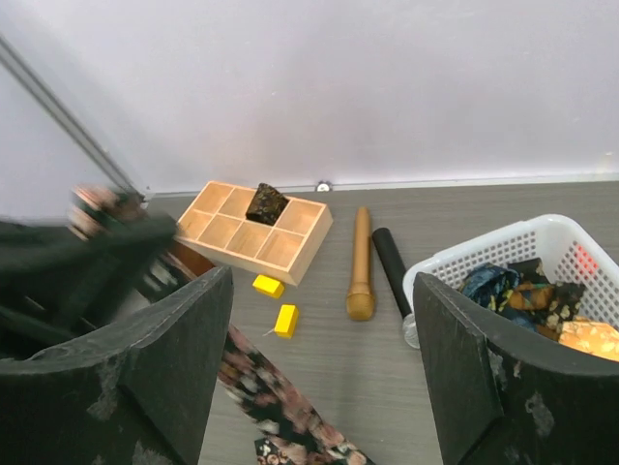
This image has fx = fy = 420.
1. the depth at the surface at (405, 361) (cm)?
63.4 centimetres.
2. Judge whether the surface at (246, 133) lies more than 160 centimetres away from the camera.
No.
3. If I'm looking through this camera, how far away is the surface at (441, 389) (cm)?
11.2 centimetres.
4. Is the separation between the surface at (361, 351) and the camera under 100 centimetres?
Yes.
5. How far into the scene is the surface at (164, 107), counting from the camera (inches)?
33.6 inches.
